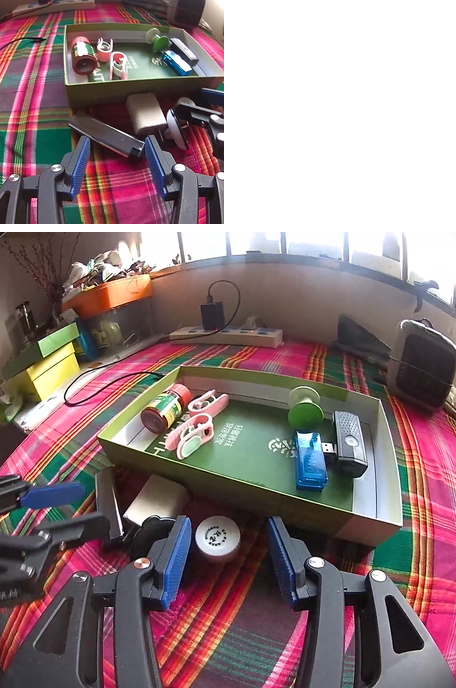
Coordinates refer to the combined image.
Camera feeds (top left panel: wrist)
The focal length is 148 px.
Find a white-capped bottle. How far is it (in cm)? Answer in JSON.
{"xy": [175, 130], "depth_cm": 12.6}
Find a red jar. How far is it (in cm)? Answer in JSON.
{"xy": [82, 56], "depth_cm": 16.5}
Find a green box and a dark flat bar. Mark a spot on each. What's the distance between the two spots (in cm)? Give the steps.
Green box: pixel (93, 92), depth ≈ 14.3 cm
Dark flat bar: pixel (107, 137), depth ≈ 13.4 cm
Offset across the image ≈ 4.5 cm
Depth offset = 14.3 − 13.4 = 0.9 cm
Straight-line distance = √(offset across the image² + depth offset²) = √(4.5² + 0.9²) = 4.6 cm
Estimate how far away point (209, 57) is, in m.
0.22
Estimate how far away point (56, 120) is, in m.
0.15
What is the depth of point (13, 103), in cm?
15.1
